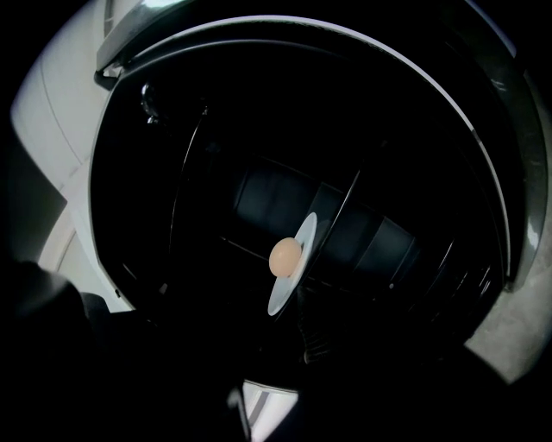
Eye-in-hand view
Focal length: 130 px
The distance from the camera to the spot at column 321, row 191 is 339 millimetres.
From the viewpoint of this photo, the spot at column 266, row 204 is 383 millimetres away.
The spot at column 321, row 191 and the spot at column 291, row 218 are 114 millimetres apart.
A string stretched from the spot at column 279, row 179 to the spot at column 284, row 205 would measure 75 millimetres.
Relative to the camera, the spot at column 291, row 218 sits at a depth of 377 millimetres.
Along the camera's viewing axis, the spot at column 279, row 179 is 360 millimetres out.
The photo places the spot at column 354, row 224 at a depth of 343 millimetres.
